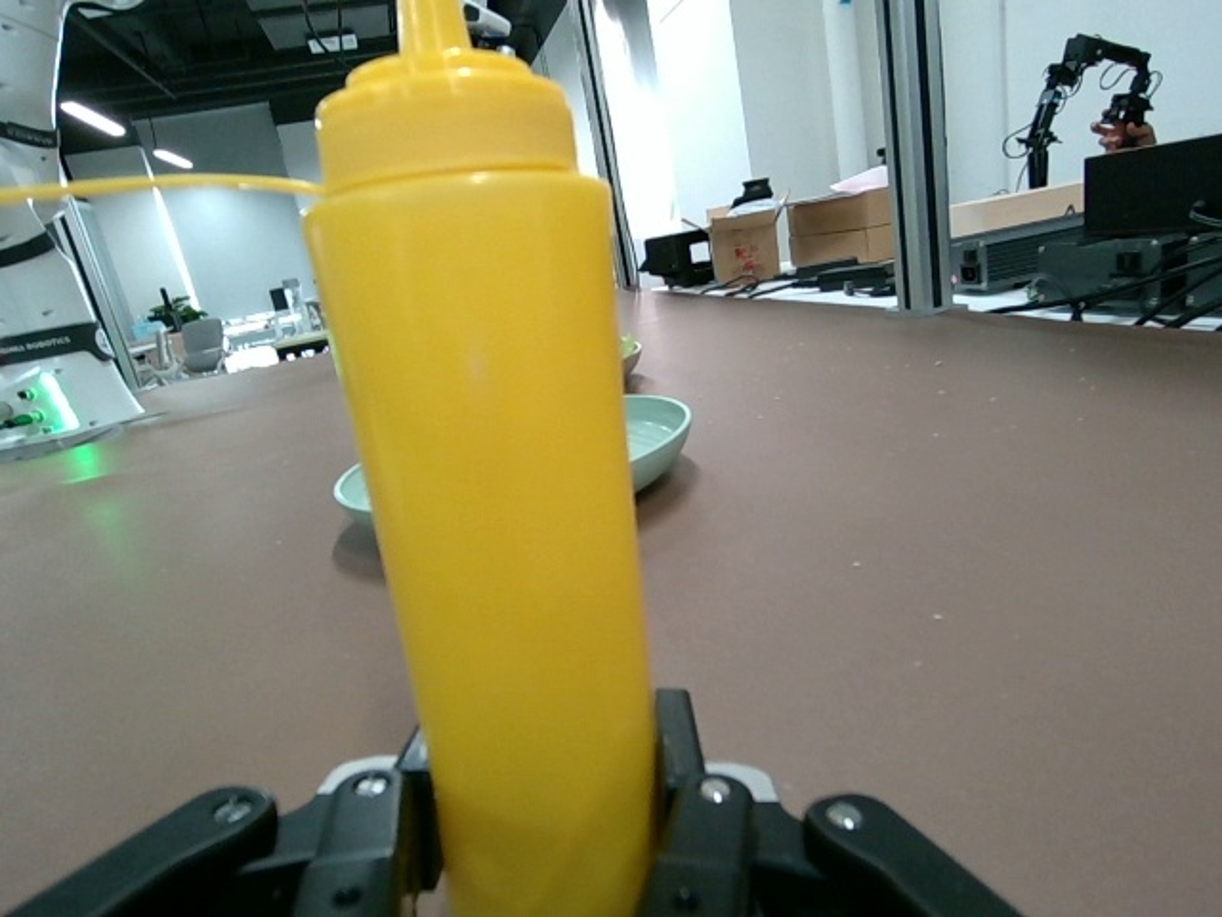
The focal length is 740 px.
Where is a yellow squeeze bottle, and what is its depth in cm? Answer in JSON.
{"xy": [461, 234], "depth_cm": 8.9}
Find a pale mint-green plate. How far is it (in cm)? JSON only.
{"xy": [669, 411], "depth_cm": 43.9}
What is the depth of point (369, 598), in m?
0.312
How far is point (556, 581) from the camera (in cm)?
10.3
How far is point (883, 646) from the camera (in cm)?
21.3
